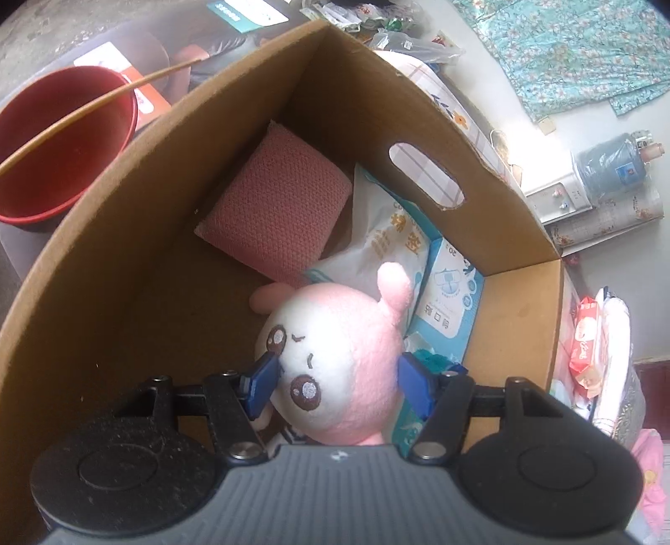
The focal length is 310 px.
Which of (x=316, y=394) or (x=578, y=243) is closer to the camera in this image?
(x=316, y=394)

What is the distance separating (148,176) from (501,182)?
23.6cm

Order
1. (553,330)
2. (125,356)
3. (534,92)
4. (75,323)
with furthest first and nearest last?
1. (534,92)
2. (553,330)
3. (125,356)
4. (75,323)

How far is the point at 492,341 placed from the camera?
25.8 centimetres

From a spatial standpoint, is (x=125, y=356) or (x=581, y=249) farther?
(x=581, y=249)

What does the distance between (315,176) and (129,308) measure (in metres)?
0.165

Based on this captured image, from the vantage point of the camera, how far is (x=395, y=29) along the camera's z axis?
42.53 inches

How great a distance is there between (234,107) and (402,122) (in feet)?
0.426

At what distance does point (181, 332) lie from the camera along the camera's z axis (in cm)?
18.7

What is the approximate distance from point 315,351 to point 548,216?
182.5 cm

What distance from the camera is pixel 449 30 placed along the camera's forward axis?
112.6cm

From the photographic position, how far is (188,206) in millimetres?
179

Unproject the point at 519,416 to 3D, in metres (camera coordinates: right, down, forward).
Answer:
(0.048, 0.035, 0.067)

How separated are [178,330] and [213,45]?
0.364 metres

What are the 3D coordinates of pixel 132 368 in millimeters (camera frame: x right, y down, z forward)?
(-133, 54, 165)

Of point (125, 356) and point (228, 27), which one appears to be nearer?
point (125, 356)

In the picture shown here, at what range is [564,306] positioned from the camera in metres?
0.481

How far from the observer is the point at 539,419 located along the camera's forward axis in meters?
0.064

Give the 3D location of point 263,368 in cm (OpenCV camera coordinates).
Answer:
(-2.9, 3.2, 11.5)

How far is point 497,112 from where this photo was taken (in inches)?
54.47

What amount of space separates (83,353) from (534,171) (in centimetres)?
193.2

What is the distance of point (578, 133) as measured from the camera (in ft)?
3.780

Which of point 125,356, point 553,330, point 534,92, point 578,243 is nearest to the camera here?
point 125,356
